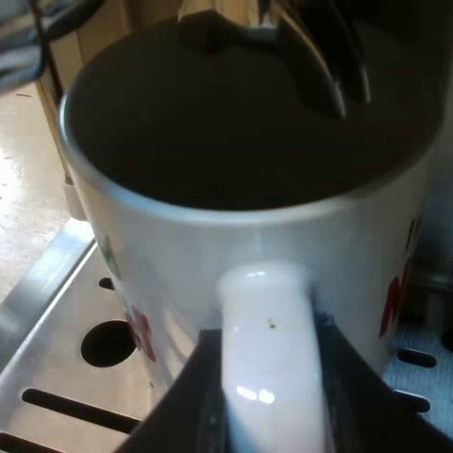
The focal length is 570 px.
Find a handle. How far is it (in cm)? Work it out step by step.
Pixel: (271, 360)
Endpoints: (222, 366), (318, 353)
Apparent size = √((318 - 222)² + (366 - 353)²) = 97 px
Actual size ≈ 1.5 cm
Depth = focal length · actual size / apparent size = 570 · 1.5 / 97 = 8.8 cm
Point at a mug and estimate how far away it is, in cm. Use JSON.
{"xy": [256, 217], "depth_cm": 9.7}
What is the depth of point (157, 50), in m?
0.139
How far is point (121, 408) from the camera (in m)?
0.176
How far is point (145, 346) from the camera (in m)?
0.144
